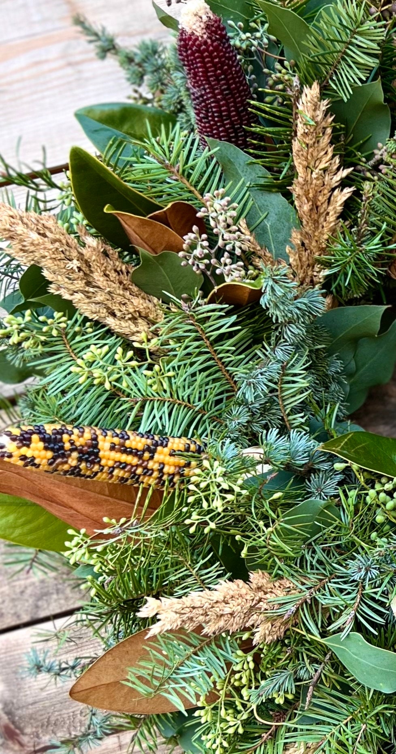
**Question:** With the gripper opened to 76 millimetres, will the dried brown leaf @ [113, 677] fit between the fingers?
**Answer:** Yes

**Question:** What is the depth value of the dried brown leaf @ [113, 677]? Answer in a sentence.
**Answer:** The range from the camera to the dried brown leaf @ [113, 677] is 510 millimetres.

